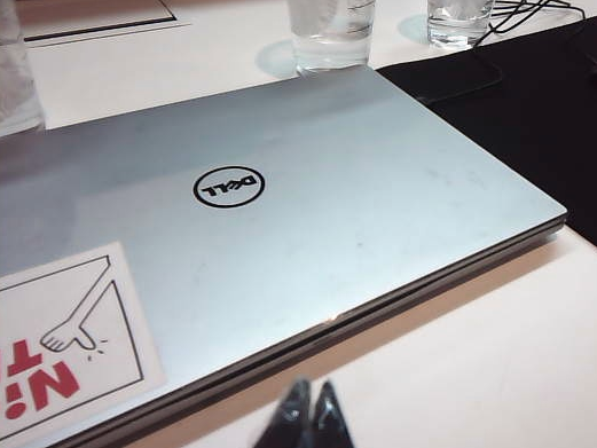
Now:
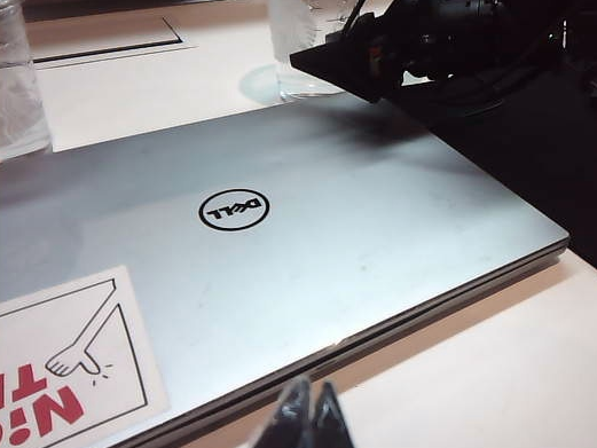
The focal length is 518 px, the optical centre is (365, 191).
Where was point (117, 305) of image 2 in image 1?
[111, 281]
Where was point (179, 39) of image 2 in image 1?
[173, 17]
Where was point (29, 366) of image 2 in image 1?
[23, 341]
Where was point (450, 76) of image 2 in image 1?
moved
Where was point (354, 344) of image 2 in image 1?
[352, 318]
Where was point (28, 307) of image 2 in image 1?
[22, 284]
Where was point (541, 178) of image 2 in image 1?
[540, 155]
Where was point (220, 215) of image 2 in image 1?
[215, 193]
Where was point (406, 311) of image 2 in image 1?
[404, 285]
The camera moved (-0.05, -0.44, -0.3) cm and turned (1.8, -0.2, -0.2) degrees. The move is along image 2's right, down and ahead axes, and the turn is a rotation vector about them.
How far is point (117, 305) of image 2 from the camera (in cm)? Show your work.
In image 1: (111, 281)
Lens distortion: small
With the camera's turn undone = (111, 281) rotated by (-1.8, 0.2, 0.2) degrees = (111, 297)
Shift in y = 297 − 305 = -8 px, too small to triangulate
Depth by eye ≈ 24.9 cm
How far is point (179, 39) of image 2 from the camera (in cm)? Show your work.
In image 1: (173, 17)
Lens distortion: small
With the camera's turn undone = (173, 17) rotated by (-1.8, 0.2, 0.2) degrees = (178, 34)
Shift in y = 34 − 39 = -5 px, too small to triangulate
Depth by eye ≈ 59.9 cm
